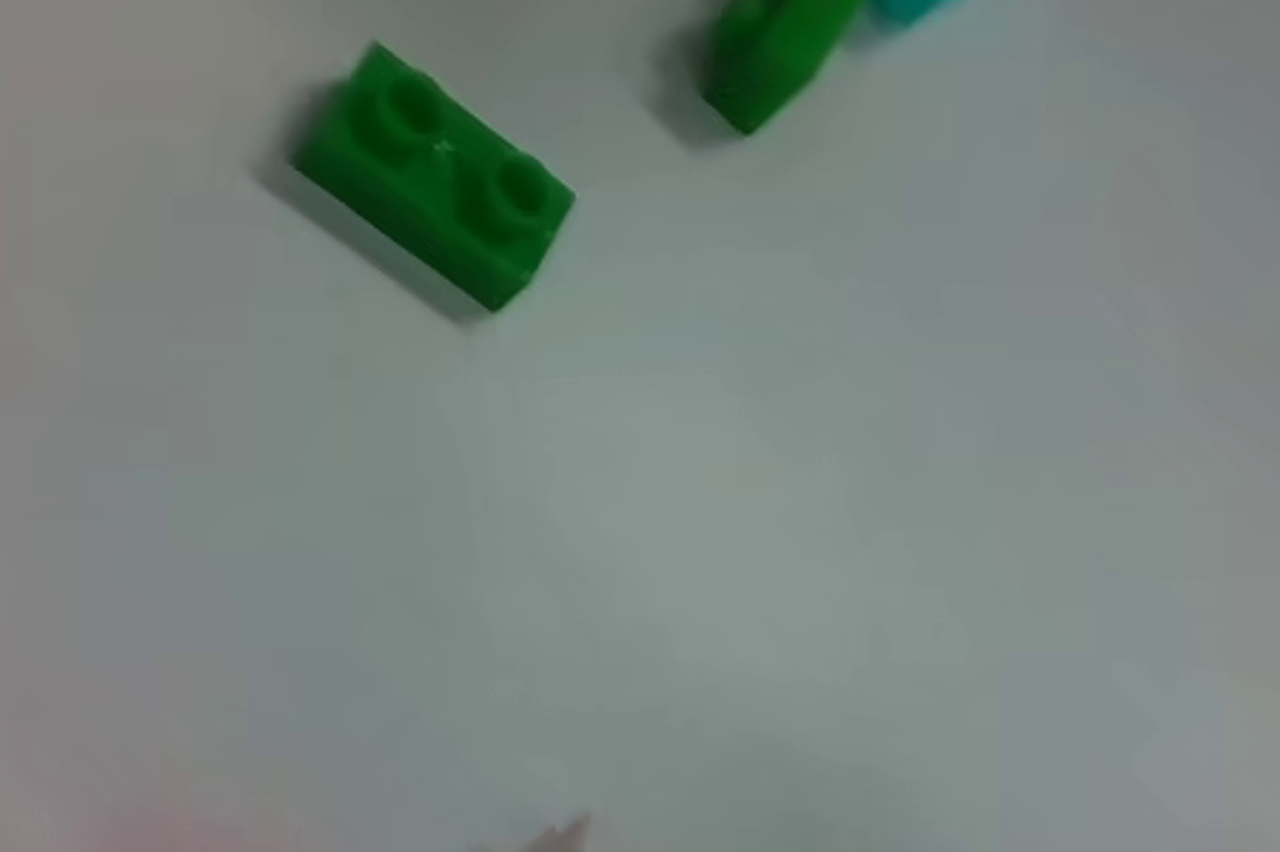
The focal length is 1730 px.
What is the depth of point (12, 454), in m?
0.185
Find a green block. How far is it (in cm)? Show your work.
Position in the image: (394, 146)
Endpoints: (331, 99), (544, 257)
Size in pixels = sqrt((544 - 331)**2 + (257 - 99)**2) = 265 px
Physical size ~ 3.1 cm
Distance from the camera = focal length * physical size / size in pixels = 1730 * 3.1 / 265 = 20.2 cm
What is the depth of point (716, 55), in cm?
24.2
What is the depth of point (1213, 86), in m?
0.298
